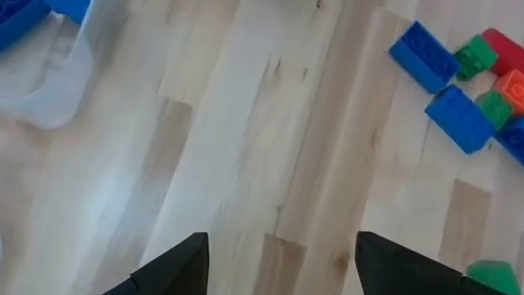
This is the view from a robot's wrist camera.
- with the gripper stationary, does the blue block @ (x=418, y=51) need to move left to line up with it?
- yes
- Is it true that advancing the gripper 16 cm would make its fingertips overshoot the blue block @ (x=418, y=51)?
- no
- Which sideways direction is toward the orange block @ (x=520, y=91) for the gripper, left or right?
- right
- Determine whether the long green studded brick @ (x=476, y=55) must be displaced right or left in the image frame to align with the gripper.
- left
